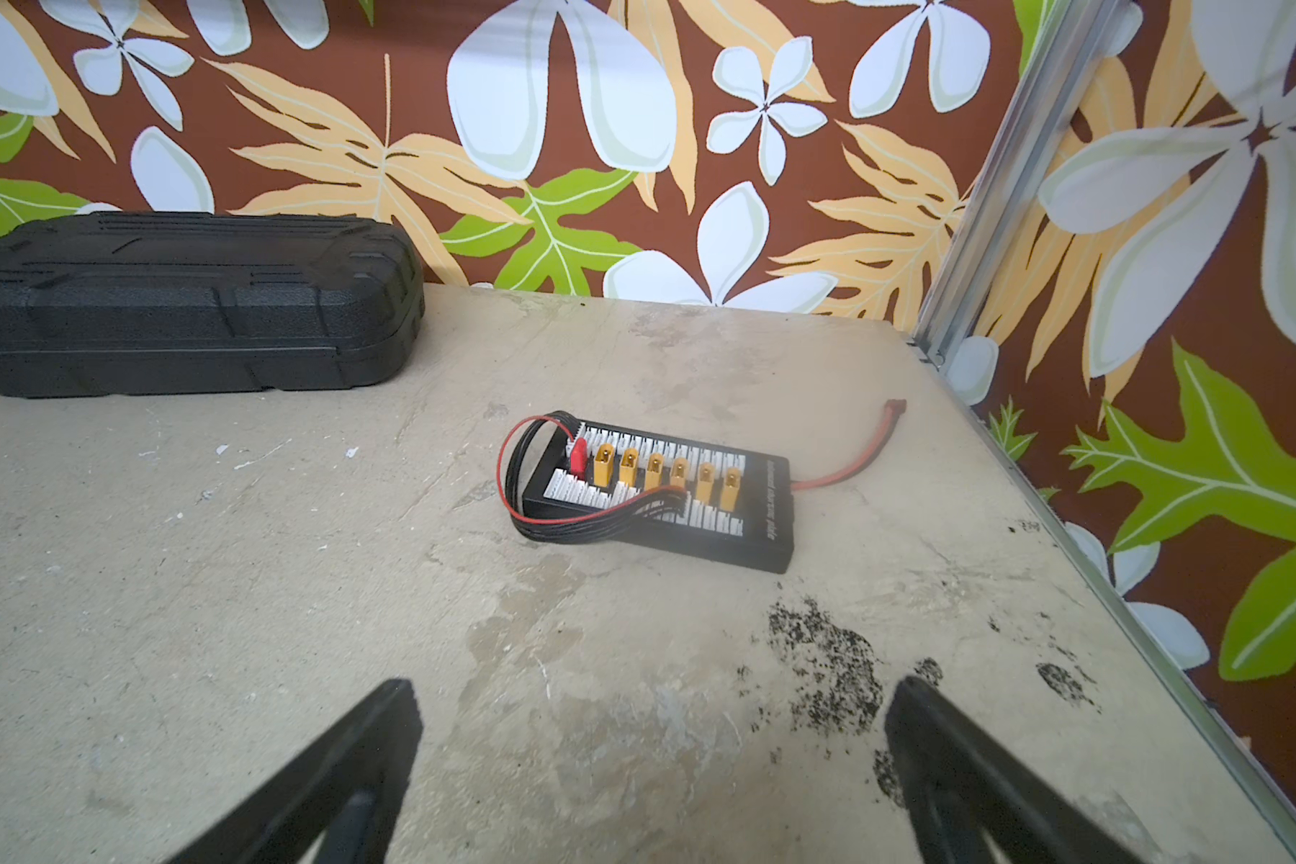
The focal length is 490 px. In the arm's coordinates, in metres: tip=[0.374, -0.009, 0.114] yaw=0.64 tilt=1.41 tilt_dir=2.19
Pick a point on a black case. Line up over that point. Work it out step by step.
Black case: pixel (132, 304)
Where the gripper would land: below the picture
Error right in the picture ≈ -0.291 m
Error up in the picture ≈ 0.209 m
Picture right, in the arm's axes = (cos(yaw), sin(yaw)) = (cos(0.64), sin(0.64)) = (0.802, 0.597)
Picture up, in the arm's axes = (-sin(yaw), cos(yaw)) = (-0.597, 0.802)
Move = error right * picture right + error up * picture up = -0.291 * (0.802, 0.597) + 0.209 * (-0.597, 0.802) = (-0.358, -0.006) m
New position = tip + move = (0.374, -0.009) + (-0.358, -0.006) = (0.016, -0.015) m
Distance to move = sqrt((-0.358)^2 + (-0.006)^2) = 0.358 m
Lined up before moving (within 0.02 m)? 0.358 >= 0.02, so no
